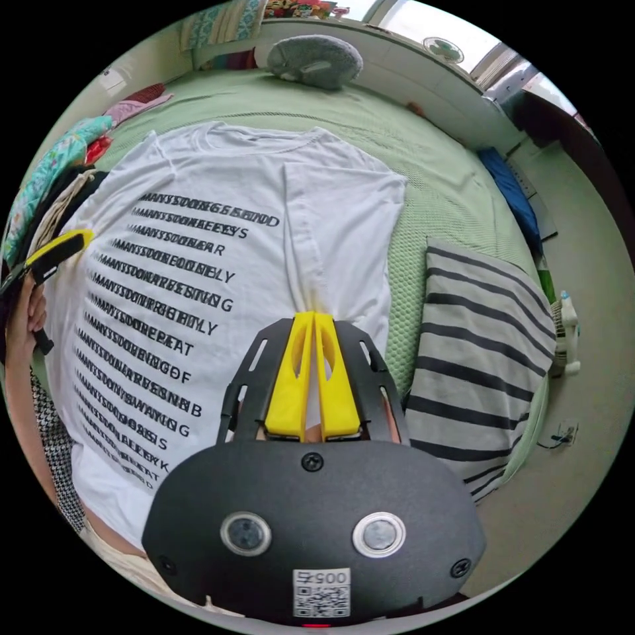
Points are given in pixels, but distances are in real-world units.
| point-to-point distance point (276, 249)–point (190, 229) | 12 centimetres |
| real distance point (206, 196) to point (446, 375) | 36 centimetres |
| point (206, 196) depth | 20 centimetres |
